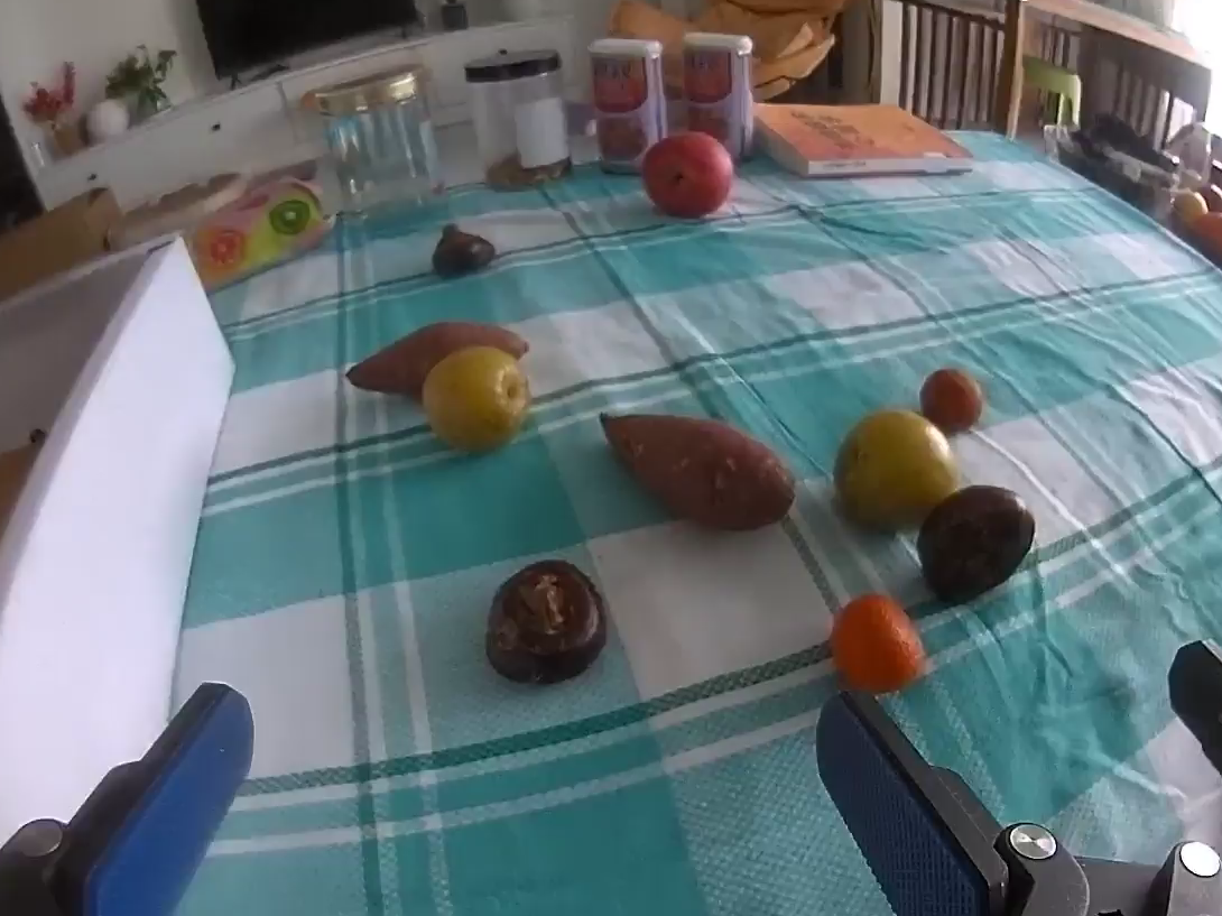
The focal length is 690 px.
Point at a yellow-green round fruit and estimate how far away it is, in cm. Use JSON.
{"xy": [479, 392], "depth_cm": 29.7}
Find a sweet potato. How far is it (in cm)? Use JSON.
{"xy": [709, 473], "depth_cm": 25.0}
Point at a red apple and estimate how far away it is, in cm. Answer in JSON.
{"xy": [691, 164], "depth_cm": 44.5}
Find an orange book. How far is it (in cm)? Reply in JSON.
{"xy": [808, 139], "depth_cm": 53.0}
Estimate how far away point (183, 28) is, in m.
2.081
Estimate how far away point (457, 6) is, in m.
2.255
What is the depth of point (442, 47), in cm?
226.3
